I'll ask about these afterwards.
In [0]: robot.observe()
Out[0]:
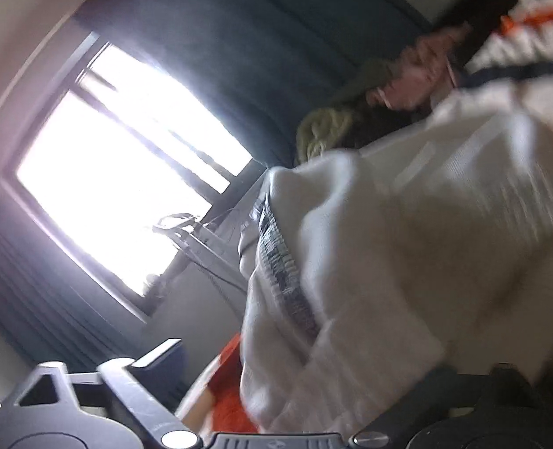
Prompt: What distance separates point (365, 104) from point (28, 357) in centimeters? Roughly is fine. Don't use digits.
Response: two hundred thirty-seven centimetres

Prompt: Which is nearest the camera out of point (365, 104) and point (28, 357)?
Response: point (365, 104)

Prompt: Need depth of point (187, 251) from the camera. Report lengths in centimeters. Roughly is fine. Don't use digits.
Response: one hundred forty-four centimetres

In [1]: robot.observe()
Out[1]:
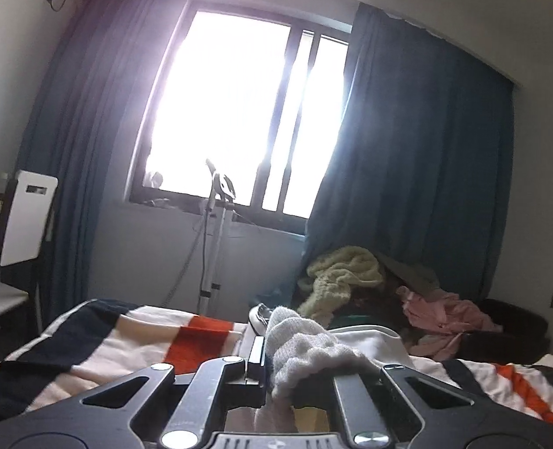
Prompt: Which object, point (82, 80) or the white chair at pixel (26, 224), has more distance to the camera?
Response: point (82, 80)

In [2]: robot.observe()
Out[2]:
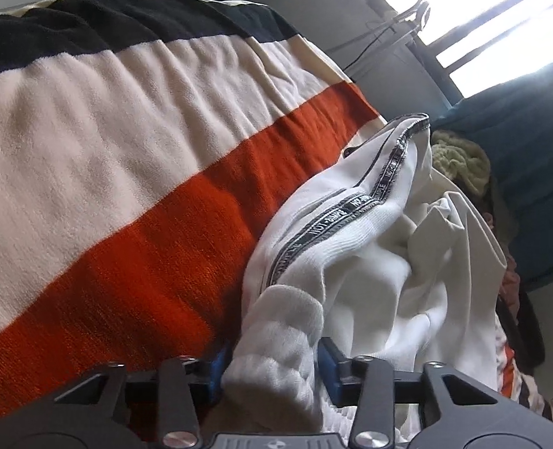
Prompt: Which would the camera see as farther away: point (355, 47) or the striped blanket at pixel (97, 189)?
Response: point (355, 47)

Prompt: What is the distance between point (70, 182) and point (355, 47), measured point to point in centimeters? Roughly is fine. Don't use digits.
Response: one hundred sixty-eight centimetres

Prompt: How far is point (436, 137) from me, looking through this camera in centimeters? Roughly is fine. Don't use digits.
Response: one hundred forty-four centimetres

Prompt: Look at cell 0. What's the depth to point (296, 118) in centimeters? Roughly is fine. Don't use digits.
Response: one hundred fifty-two centimetres

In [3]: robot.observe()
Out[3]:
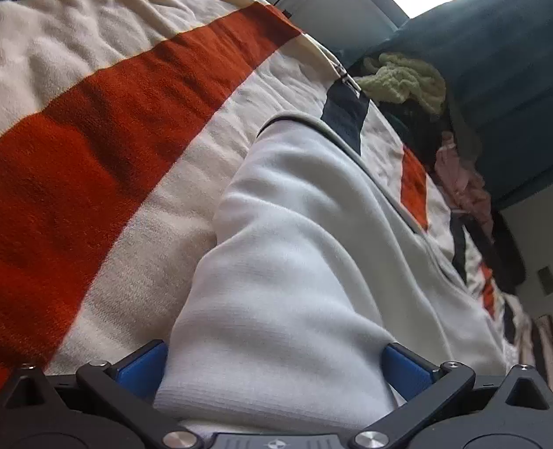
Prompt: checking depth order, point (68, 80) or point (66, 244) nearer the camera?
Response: point (66, 244)

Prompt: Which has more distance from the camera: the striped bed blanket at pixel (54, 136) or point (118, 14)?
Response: point (118, 14)

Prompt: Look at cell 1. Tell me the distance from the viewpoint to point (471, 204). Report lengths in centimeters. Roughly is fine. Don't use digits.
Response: one hundred ninety-two centimetres

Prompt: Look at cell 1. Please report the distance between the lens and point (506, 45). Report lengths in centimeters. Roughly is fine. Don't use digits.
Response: one hundred seventy-nine centimetres

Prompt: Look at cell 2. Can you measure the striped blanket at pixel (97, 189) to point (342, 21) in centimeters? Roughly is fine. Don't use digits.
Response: one hundred seventy-four centimetres

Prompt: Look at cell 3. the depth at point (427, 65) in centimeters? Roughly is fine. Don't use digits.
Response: one hundred thirty-four centimetres

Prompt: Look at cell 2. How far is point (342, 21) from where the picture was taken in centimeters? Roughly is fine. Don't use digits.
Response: one hundred forty-six centimetres

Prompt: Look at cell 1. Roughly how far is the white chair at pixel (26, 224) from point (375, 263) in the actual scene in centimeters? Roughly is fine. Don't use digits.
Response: one hundred sixty-four centimetres

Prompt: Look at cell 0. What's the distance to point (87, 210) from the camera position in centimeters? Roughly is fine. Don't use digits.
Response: one hundred seventy-four centimetres

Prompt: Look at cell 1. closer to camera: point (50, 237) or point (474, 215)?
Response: point (50, 237)

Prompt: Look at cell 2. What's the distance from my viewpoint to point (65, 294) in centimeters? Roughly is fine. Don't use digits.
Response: twelve centimetres

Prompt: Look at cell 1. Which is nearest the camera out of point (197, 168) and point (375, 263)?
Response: point (375, 263)

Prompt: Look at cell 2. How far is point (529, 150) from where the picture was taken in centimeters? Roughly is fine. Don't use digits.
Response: one hundred thirty-eight centimetres

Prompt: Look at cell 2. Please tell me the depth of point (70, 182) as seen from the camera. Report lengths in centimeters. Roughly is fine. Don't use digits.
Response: fourteen centimetres

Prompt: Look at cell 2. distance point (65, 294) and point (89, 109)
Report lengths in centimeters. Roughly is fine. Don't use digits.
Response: eleven centimetres

